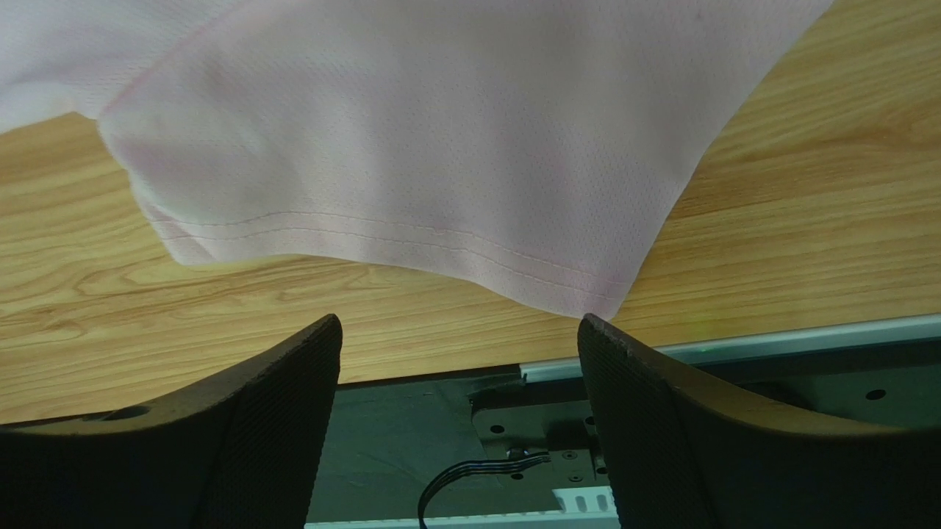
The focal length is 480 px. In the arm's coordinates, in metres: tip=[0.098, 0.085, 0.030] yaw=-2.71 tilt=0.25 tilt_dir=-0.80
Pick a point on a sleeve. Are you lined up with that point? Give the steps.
Sleeve: at (442, 155)
Spot straight below the gripper: (468, 276)
Error right in the image ~ -0.007 m
Error up in the image ~ 0.046 m
Image right, in the arm's axes = (cos(yaw), sin(yaw)) = (cos(-2.71), sin(-2.71)) = (-0.908, -0.418)
Image up, in the arm's axes = (-sin(yaw), cos(yaw)) = (0.418, -0.908)
Move = error right * image right + error up * image up = -0.007 * (-0.908, -0.418) + 0.046 * (0.418, -0.908) = (0.026, -0.039) m
Goal = tip + move = (0.098, 0.085) + (0.026, -0.039) = (0.124, 0.046) m
Distance to move = sqrt(0.026**2 + (-0.039)**2) = 0.047 m
Lined up (within 0.02 m)? 0.047 >= 0.02, so no
